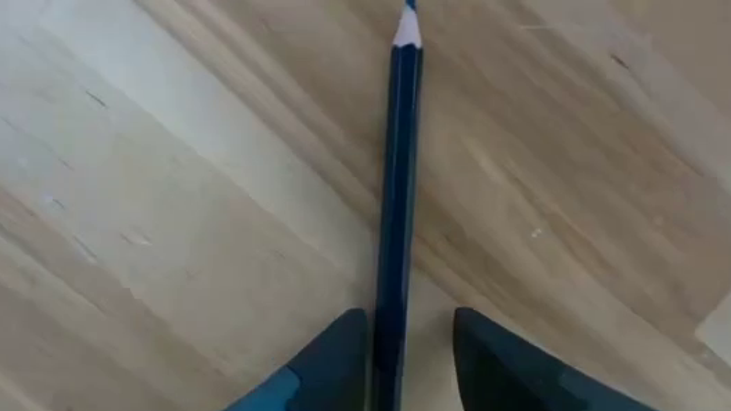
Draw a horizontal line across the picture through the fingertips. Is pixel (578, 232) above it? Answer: Yes.
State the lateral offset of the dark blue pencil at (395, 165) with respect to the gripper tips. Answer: 5 mm left or so.
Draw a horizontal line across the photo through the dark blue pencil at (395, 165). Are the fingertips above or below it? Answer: In the photo, the fingertips are below the dark blue pencil at (395, 165).
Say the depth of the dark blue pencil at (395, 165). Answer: 106 mm or so.
